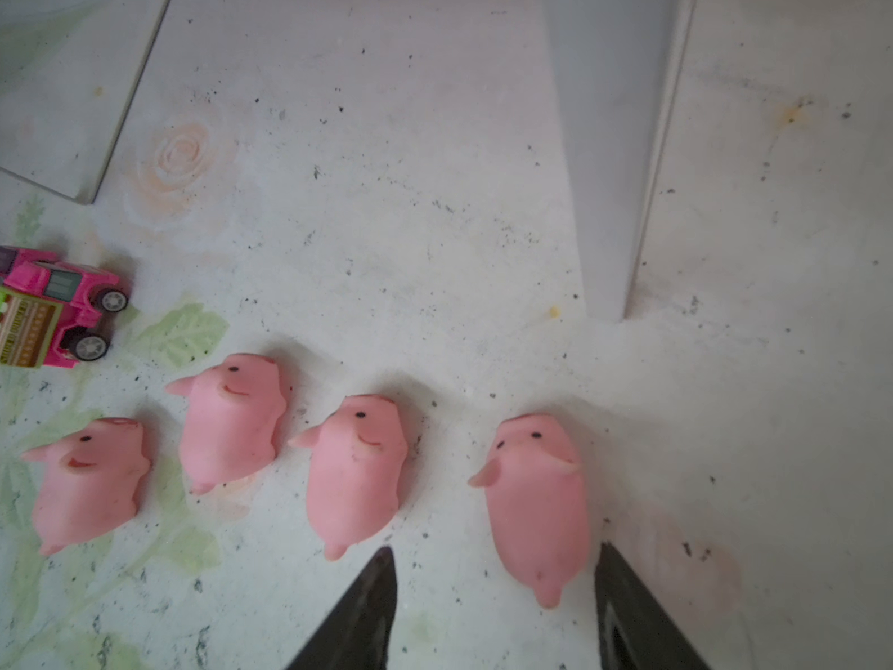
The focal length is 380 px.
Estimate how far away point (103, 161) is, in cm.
21.1
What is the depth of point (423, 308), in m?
0.15
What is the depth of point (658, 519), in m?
0.12
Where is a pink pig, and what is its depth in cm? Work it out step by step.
Pixel: (98, 464)
Edges: (71, 434), (106, 532)
Size in pixels = √((106 - 71)² + (532 - 434)²) = 104 px
Physical size ≈ 4.0 cm
Depth = focal length · physical size / size in pixels = 380 · 4.0 / 104 = 14.6 cm
